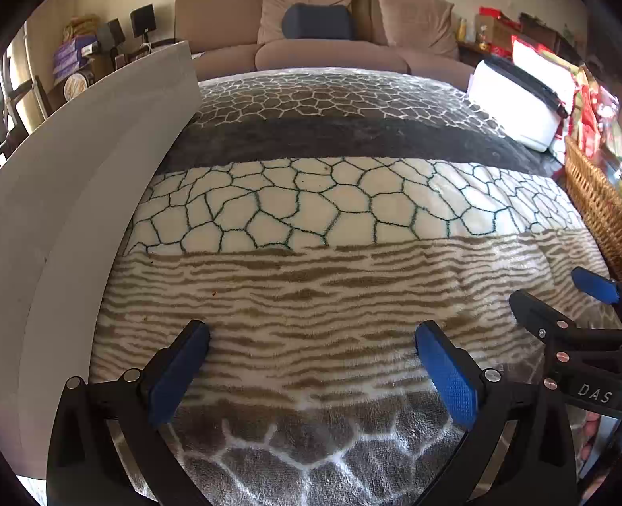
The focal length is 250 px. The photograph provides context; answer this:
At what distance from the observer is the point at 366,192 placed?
0.552 ft

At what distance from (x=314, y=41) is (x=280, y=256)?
3.764 feet

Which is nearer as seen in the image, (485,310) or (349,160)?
(485,310)

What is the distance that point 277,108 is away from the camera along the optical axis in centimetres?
27.0

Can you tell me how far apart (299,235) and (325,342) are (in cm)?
6.4

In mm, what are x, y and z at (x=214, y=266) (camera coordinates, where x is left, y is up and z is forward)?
(54, -8, 131)

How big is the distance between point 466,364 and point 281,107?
1.034 ft

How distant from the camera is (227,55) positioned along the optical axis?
72.6 cm

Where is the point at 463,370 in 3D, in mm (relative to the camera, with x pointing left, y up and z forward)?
(-53, -41, 67)

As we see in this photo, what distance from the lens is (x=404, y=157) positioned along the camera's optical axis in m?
0.20

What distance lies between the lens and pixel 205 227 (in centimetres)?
14.9

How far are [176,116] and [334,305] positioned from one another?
242 millimetres

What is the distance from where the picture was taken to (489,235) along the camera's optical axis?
145mm

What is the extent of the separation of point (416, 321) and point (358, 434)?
0.200 ft

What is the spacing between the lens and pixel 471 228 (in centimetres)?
14.9

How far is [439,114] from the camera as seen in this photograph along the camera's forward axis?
281 mm

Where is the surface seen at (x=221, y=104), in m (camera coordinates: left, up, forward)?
(0.131, 0.216, 0.293)

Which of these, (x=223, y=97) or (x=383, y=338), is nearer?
(x=383, y=338)

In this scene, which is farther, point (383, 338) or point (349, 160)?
point (349, 160)

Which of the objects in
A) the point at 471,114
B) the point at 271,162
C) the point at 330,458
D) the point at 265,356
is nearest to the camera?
the point at 330,458

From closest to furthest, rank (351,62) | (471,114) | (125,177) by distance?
(125,177) → (471,114) → (351,62)

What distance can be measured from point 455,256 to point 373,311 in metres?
0.07

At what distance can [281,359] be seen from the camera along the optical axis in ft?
0.34
